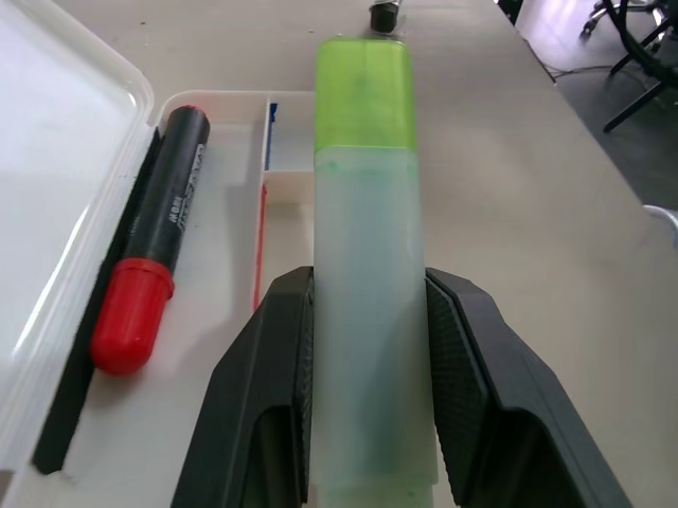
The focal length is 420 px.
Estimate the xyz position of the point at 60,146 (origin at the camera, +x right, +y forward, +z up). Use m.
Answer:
(-0.101, 0.149, 0.040)

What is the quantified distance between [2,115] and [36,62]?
0.106ft

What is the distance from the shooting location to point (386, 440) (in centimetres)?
7.7

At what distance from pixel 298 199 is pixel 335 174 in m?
0.077

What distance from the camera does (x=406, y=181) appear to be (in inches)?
3.72

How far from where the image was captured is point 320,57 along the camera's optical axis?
10.6cm

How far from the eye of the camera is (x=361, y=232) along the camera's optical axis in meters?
0.090

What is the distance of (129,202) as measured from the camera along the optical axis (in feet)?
0.512

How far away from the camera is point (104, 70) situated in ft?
0.586

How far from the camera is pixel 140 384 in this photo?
126mm

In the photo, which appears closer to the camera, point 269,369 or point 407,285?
point 269,369

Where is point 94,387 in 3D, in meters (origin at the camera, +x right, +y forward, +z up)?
(-0.073, 0.124, -0.040)

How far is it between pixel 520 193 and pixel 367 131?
4.76 inches

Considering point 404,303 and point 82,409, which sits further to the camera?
point 82,409

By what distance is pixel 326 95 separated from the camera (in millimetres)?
102

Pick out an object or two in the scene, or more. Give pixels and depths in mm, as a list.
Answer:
- red marker (154, 249): 140 mm
- highlighter (366, 265): 87 mm

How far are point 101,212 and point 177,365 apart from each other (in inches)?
2.53

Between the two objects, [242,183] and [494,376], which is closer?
[494,376]
